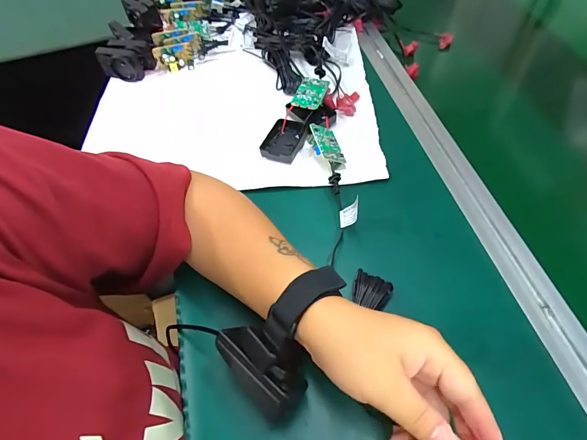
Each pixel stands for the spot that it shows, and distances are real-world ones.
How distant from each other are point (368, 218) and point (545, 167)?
0.851m

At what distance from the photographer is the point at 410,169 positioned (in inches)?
16.39

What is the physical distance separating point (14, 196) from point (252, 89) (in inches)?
16.44

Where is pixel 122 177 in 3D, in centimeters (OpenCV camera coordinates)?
(-12.5, -3.1, 28.2)

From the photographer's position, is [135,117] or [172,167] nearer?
[172,167]

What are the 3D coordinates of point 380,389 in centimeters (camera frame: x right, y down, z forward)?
(5.2, 10.0, 22.0)

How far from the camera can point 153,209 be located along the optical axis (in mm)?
294

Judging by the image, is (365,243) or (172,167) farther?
(365,243)

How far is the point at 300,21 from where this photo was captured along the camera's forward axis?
0.579m

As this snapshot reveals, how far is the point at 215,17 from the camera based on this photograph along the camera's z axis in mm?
614

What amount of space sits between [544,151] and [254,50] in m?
0.821

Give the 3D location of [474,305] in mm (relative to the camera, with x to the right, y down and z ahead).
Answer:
(163, 77, 335)

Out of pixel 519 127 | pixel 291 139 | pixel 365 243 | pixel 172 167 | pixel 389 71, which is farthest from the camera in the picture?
pixel 519 127

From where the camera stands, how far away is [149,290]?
390mm

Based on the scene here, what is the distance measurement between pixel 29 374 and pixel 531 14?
98.2 cm

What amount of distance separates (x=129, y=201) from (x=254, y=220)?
9.4 centimetres

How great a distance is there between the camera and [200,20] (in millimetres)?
607

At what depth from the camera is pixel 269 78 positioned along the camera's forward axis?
21.99 inches

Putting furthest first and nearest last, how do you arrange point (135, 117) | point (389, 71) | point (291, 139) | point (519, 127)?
point (519, 127)
point (135, 117)
point (389, 71)
point (291, 139)

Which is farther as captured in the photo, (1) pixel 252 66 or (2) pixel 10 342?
(1) pixel 252 66

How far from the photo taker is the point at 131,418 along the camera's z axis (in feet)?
0.797

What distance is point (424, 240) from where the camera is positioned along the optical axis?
377mm

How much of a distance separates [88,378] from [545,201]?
3.745ft
